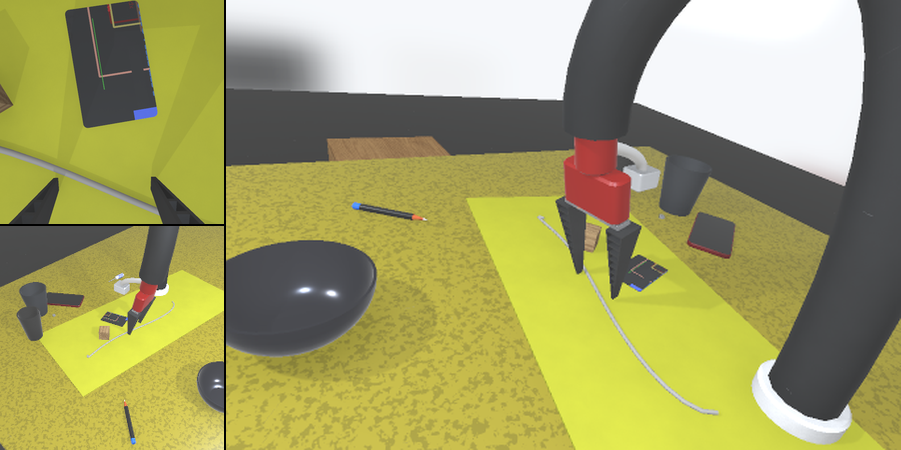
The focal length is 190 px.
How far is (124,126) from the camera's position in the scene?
137 millimetres

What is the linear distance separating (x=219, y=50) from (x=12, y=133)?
0.162 meters

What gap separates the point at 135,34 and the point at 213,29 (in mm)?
59

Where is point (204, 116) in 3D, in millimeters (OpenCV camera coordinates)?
(67, 3, 143)

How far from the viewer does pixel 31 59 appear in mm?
131

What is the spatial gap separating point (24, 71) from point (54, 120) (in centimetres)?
4.1

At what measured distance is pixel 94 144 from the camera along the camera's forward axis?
0.440 feet

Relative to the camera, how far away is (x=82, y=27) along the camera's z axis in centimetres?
13.5

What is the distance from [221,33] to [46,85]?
13.5cm

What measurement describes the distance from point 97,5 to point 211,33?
0.286 feet

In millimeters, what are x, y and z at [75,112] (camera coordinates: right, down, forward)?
(-26, 0, 133)

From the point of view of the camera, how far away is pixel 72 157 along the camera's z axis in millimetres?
132

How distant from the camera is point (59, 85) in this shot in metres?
0.133

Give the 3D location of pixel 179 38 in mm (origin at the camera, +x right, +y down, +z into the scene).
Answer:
(49, -54, 143)

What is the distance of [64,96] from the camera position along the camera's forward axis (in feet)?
0.436

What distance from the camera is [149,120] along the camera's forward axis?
0.139 meters

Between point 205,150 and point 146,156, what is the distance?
0.144ft

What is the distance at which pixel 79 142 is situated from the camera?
0.133 metres

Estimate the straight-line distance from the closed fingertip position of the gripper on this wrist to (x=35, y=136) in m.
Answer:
0.059
